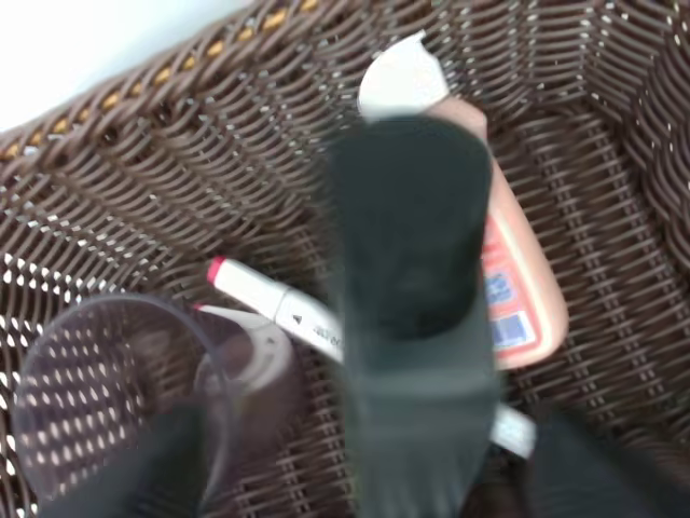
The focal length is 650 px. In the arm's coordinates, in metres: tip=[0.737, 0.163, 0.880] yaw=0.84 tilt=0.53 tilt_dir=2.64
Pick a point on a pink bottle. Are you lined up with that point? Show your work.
Pink bottle: at (518, 281)
Going straight down, the gripper lands at: (388, 397)
Error right in the picture ≈ 0.041 m
Error up in the picture ≈ 0.034 m
Picture right, in the arm's axes = (cos(yaw), sin(yaw)) = (cos(0.84), sin(0.84)) = (0.667, 0.745)
Picture up, in the arm's axes = (-sin(yaw), cos(yaw)) = (-0.745, 0.667)
Move = error right × picture right + error up × picture up = 0.041 × (0.667, 0.745) + 0.034 × (-0.745, 0.667) = (0.002, 0.053) m
New position = tip + move = (0.737, 0.163) + (0.002, 0.053) = (0.739, 0.216) m
Distance to move = √(0.002² + 0.053²) = 0.053 m
Lined up (within 0.02 m)? 0.053 ≥ 0.02, so no
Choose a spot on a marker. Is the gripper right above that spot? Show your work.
Marker: at (275, 303)
Going straight down, the gripper lands at: (388, 397)
Error right in the picture ≈ -0.054 m
Error up in the picture ≈ 0.030 m
Picture right, in the arm's axes = (cos(yaw), sin(yaw)) = (cos(0.84), sin(0.84)) = (0.667, 0.745)
Picture up, in the arm's axes = (-sin(yaw), cos(yaw)) = (-0.745, 0.667)
Move = error right × picture right + error up × picture up = -0.054 × (0.667, 0.745) + 0.030 × (-0.745, 0.667) = (-0.058, -0.020) m
New position = tip + move = (0.737, 0.163) + (-0.058, -0.020) = (0.679, 0.143) m
Distance to move = √((-0.058)² + (-0.020)²) = 0.061 m
Lined up (within 0.02 m)? 0.061 ≥ 0.02, so no
